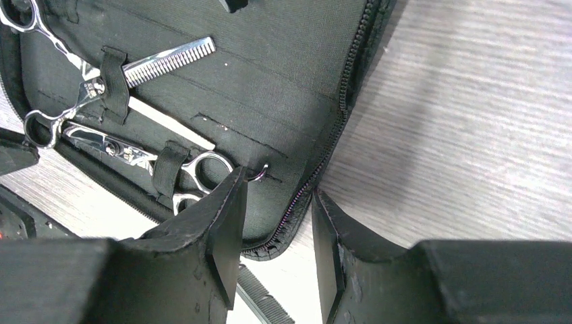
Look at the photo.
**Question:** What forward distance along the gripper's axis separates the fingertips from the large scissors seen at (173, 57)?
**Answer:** around 0.06 m

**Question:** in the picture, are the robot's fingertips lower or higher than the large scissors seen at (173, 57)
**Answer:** lower

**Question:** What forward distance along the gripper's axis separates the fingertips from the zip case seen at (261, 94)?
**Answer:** around 0.03 m

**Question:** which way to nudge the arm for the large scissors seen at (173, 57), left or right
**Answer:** left

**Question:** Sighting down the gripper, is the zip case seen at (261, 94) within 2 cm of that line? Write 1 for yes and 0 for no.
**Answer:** 0

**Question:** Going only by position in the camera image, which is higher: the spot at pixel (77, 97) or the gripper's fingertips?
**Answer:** the spot at pixel (77, 97)

